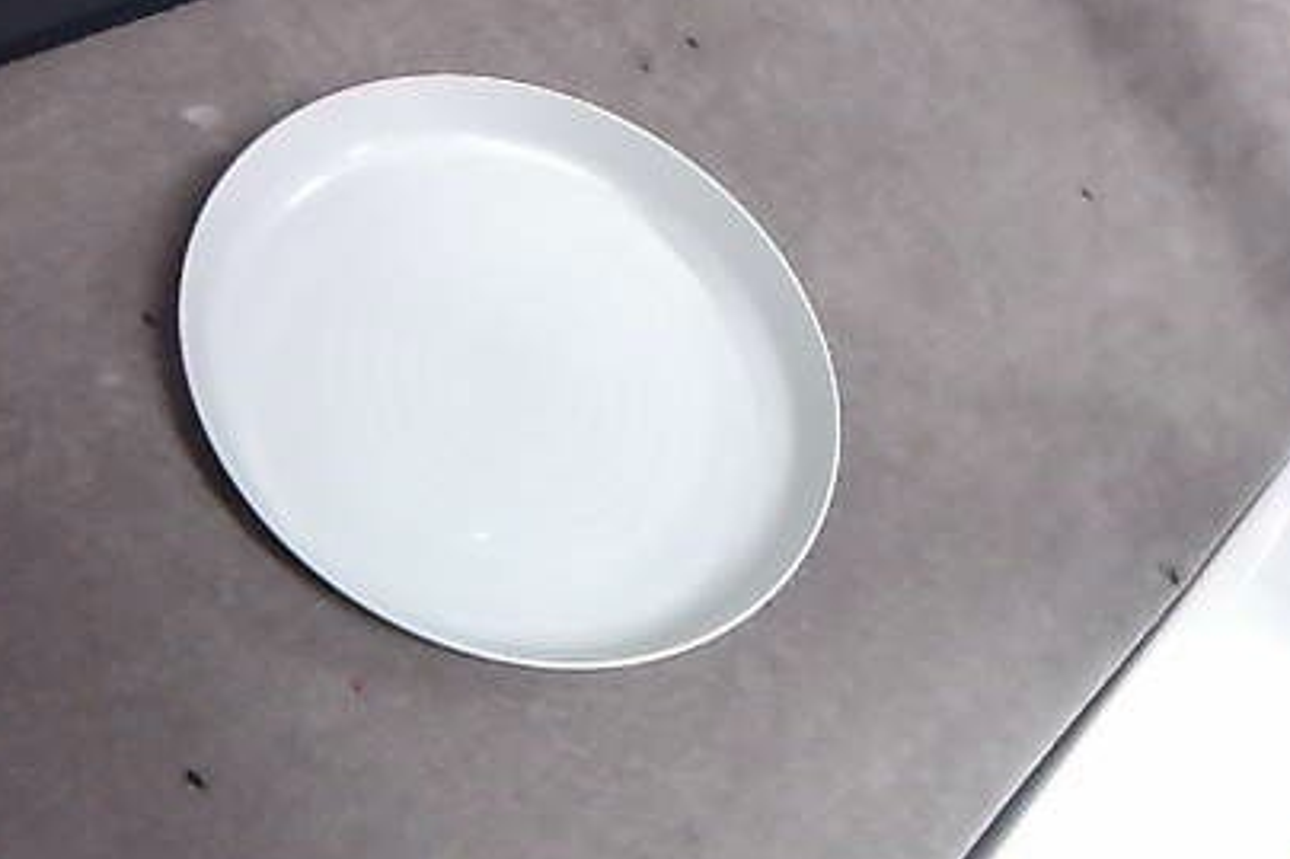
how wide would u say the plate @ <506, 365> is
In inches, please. 7.5 in
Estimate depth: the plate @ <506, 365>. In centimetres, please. 41.8 cm
